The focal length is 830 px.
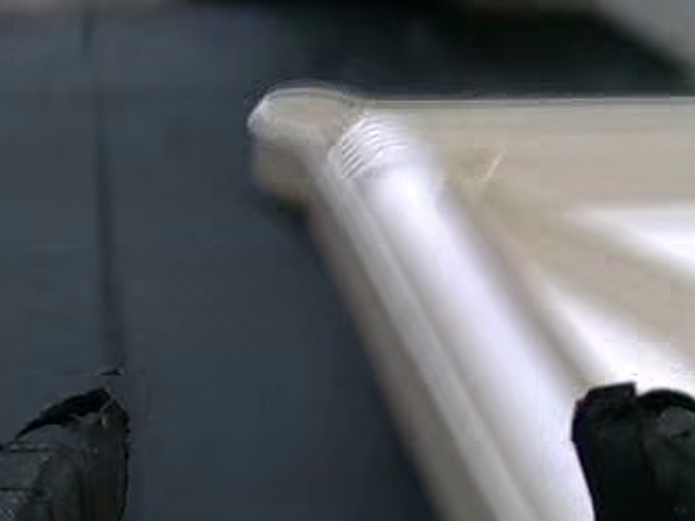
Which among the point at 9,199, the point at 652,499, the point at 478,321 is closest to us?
the point at 652,499

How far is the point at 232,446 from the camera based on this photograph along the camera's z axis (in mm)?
265

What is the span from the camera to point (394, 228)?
32.4cm

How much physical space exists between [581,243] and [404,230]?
2.88 inches

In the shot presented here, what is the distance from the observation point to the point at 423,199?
13.27 inches

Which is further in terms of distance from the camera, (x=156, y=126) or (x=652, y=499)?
(x=156, y=126)

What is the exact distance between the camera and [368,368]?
11.97 inches

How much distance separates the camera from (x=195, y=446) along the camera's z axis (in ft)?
0.863

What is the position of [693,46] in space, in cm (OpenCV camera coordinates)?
(25.5, -15.7, 65.1)

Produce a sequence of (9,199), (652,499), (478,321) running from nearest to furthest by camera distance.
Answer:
(652,499)
(478,321)
(9,199)

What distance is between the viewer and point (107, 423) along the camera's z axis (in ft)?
0.310

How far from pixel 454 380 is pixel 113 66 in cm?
36.3

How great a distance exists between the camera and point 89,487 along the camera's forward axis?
3.34 inches

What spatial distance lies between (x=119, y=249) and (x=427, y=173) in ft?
0.445

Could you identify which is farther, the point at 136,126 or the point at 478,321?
the point at 136,126

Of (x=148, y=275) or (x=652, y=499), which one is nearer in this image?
(x=652, y=499)

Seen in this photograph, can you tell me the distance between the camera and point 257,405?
281 millimetres

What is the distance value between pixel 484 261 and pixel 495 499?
0.100 meters

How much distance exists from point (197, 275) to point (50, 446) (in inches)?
10.38

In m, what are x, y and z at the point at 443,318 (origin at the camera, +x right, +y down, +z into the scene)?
(0.032, 0.020, 0.283)

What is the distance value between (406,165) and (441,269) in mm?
70

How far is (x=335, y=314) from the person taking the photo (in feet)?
1.084

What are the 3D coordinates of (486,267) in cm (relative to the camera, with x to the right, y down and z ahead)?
(4.9, 0.3, 30.1)
